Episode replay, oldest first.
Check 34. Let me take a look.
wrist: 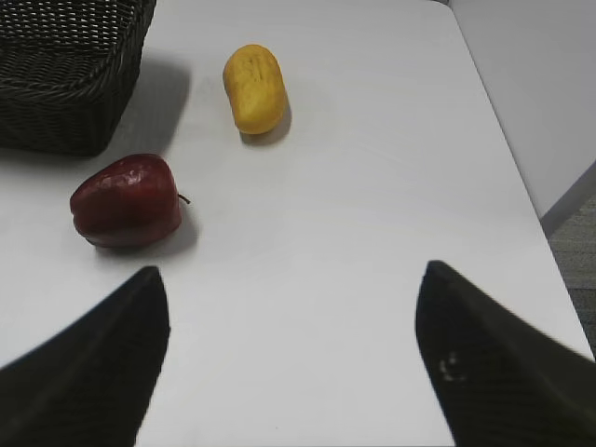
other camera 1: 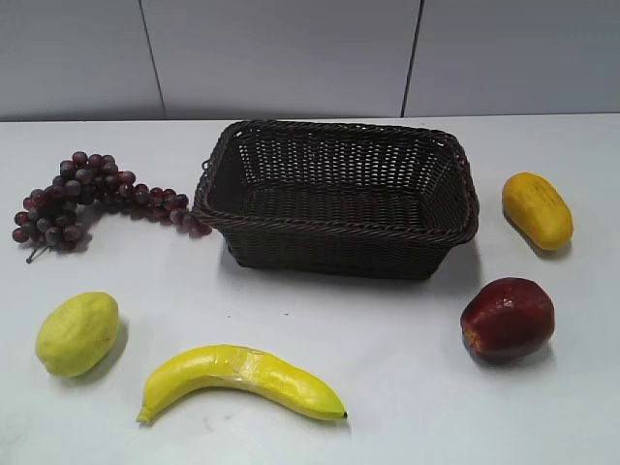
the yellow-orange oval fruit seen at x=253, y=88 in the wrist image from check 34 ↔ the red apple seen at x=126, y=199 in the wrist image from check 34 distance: 17.4 cm.
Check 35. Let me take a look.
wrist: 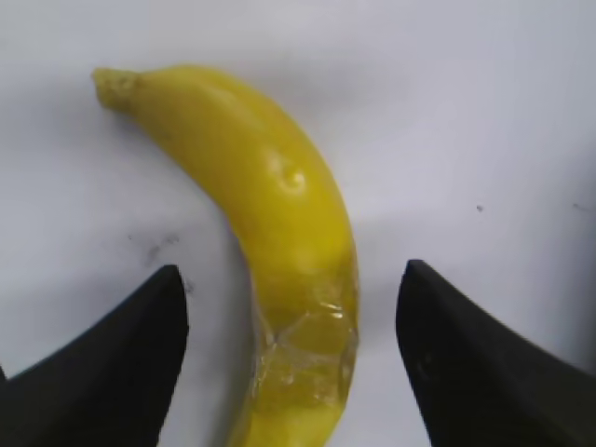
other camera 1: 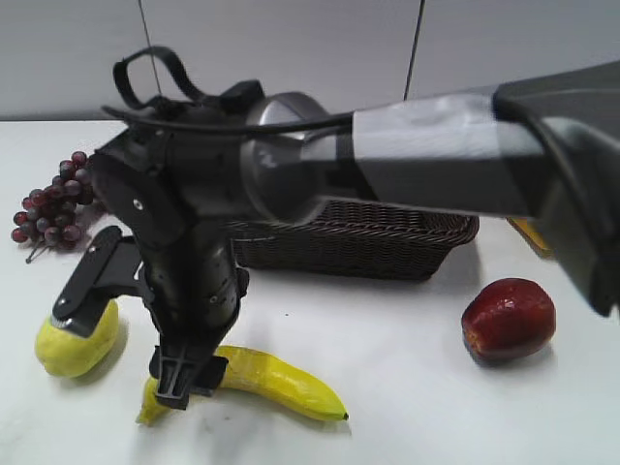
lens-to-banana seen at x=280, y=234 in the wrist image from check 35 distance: 10.6 cm.
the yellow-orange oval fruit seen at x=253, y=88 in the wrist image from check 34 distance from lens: 44.1 cm.
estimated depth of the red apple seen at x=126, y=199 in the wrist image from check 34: 33.1 cm.
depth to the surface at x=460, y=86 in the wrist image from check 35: 12.3 cm.
